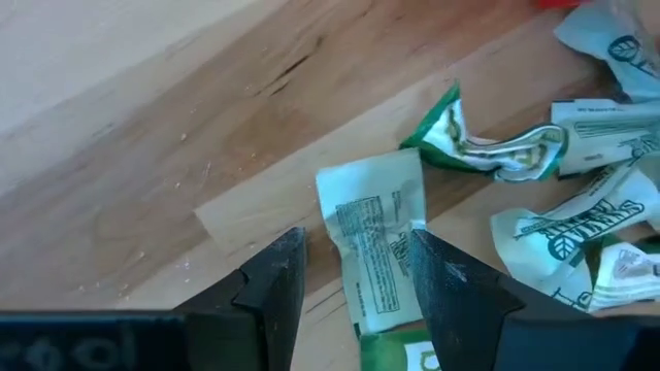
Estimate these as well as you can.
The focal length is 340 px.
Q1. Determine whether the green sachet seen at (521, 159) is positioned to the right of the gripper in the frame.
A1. Yes

